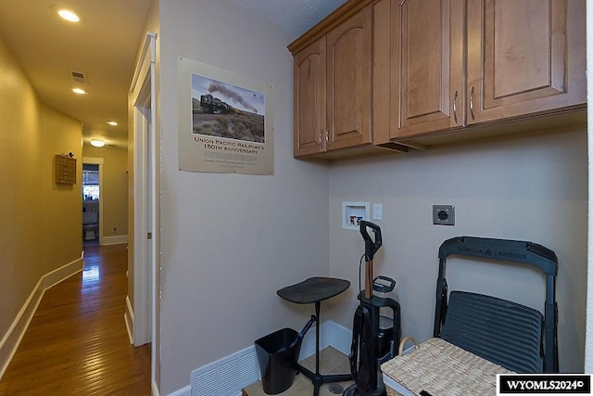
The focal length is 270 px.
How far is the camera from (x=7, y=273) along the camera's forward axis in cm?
217

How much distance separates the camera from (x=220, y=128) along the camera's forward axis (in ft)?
5.33

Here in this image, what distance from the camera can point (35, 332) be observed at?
8.13 feet

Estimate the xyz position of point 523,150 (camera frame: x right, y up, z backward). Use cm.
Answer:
(109, 23, -129)

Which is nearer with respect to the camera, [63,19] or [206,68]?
[206,68]

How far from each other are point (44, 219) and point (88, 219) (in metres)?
4.35

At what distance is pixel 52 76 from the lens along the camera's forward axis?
2.78 metres

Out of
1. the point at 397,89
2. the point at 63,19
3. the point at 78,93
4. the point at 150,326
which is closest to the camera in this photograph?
the point at 397,89

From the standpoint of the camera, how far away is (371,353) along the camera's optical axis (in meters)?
1.44

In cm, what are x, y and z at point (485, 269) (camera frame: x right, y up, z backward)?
(100, -38, -141)

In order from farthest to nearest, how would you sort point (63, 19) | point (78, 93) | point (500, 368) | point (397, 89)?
point (78, 93)
point (63, 19)
point (397, 89)
point (500, 368)

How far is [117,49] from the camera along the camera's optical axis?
7.30 feet

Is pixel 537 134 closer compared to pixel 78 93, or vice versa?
pixel 537 134

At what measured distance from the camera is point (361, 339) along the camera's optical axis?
149cm

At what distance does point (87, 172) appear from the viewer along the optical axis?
7.38 m

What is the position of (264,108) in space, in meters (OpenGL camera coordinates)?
(-0.22, 0.61, -1.83)

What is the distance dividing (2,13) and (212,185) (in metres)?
1.87

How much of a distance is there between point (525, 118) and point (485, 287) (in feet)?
2.85

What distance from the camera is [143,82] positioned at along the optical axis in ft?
5.93

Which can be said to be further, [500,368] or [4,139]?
[4,139]

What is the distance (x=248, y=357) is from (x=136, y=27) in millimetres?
2421

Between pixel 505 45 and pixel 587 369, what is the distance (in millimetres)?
1085

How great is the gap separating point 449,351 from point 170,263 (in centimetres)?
142
